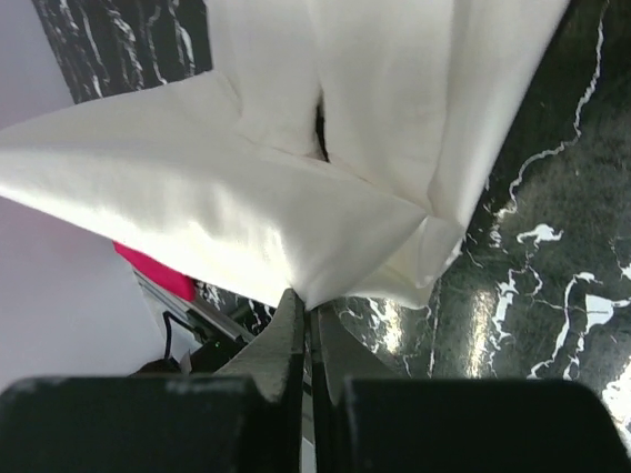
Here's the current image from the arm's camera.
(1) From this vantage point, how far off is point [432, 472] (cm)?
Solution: Somewhere near 3.0 centimetres.
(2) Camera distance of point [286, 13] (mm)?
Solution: I'd say 263 millimetres.
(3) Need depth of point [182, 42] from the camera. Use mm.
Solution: Maybe 364 millimetres.
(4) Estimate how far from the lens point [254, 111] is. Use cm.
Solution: Point [254, 111] sits about 29.9 centimetres away.
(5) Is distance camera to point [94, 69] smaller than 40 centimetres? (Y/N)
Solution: N
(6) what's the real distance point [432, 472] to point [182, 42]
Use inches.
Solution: That's roughly 15.7 inches.
